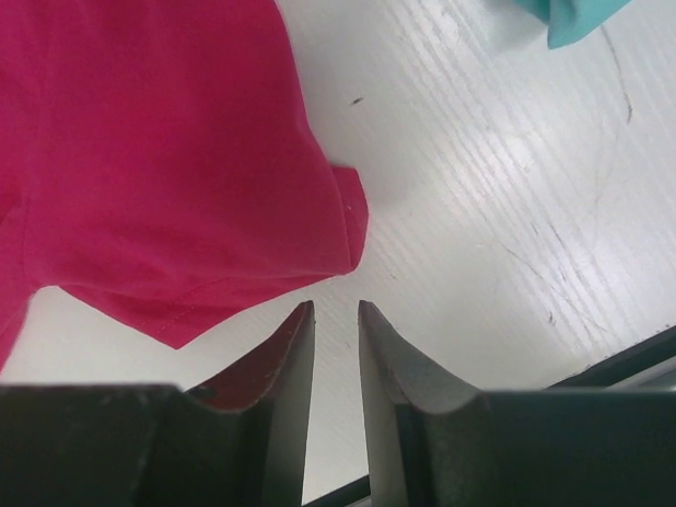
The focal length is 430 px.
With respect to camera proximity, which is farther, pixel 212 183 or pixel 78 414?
pixel 212 183

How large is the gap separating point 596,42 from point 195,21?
149 mm

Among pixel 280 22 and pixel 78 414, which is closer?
pixel 78 414

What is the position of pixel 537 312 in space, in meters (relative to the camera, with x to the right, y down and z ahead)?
(0.100, 0.030, 0.212)

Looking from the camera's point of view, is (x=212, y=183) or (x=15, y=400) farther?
(x=212, y=183)

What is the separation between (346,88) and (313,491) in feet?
0.810

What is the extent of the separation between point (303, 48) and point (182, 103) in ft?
0.172

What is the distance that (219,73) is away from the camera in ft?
0.538

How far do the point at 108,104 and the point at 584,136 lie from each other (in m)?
0.193

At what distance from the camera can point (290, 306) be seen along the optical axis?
215mm

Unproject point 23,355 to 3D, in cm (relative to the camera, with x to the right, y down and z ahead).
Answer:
(-17.4, 5.6, 23.4)

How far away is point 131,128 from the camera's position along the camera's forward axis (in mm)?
174

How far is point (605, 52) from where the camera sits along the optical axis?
0.526ft

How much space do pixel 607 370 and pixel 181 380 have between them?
23.3 cm

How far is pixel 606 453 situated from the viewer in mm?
30

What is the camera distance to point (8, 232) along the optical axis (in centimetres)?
19.4

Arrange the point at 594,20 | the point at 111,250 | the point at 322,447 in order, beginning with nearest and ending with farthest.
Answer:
1. the point at 594,20
2. the point at 111,250
3. the point at 322,447

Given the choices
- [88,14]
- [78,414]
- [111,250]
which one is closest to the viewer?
[78,414]

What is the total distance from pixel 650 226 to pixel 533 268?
5.3 centimetres

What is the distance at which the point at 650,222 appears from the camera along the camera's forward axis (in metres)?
0.188

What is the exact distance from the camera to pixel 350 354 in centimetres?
22.8

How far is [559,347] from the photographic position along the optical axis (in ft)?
0.722

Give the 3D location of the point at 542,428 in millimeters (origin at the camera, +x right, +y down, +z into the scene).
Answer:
(15, 13, 31)
